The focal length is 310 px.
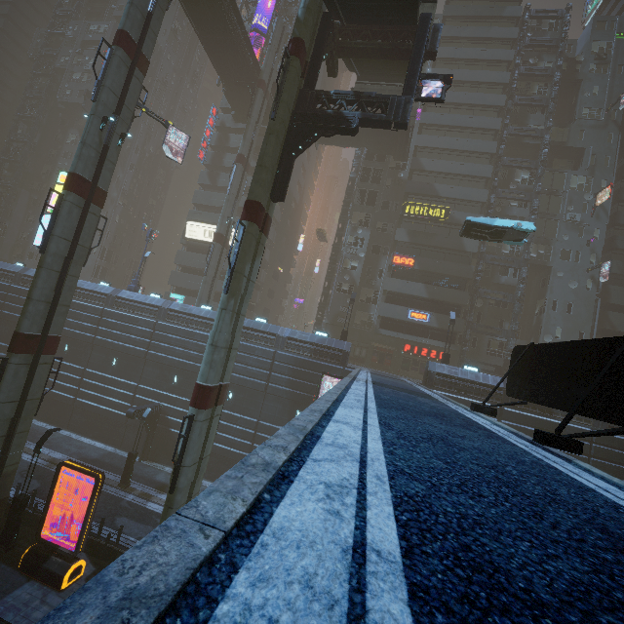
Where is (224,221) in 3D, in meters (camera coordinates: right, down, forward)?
(-9.16, -9.47, 32.75)

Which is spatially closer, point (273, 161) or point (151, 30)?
point (273, 161)

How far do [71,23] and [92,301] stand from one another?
5584 cm

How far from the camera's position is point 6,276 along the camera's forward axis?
3369 cm

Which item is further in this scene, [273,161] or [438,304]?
[438,304]

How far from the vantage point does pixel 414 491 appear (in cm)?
252

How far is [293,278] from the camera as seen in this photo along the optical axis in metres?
71.4

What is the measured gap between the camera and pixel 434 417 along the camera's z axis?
7.18 metres

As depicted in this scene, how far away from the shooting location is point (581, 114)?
37.5m

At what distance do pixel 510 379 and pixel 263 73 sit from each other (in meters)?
38.8

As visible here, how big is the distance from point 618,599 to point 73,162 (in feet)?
77.5

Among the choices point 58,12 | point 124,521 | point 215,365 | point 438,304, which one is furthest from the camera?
point 58,12

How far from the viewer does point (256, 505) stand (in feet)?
5.92

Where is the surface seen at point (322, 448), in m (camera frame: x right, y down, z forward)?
(0.10, 1.37, 3.15)

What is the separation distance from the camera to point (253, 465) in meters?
2.23

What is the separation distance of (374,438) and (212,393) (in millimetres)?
11999

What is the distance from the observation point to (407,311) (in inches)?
1368

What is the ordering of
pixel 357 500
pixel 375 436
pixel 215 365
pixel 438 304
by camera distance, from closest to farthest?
pixel 357 500 → pixel 375 436 → pixel 215 365 → pixel 438 304

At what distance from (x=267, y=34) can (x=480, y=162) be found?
1312 inches

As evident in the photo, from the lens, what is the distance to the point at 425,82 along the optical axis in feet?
53.5

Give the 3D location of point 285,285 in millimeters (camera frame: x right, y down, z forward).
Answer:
(-4812, -4812, 56000)

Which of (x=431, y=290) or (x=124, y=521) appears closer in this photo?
(x=124, y=521)

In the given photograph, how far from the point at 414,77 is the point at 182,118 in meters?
59.6
